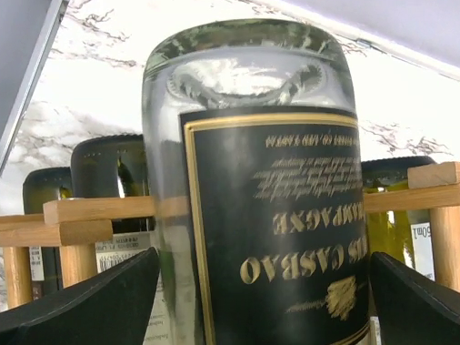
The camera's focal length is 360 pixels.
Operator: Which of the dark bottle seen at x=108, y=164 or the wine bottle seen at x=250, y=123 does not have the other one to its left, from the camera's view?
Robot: the dark bottle
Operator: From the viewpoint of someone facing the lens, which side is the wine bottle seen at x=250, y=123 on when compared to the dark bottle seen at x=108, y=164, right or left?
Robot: left
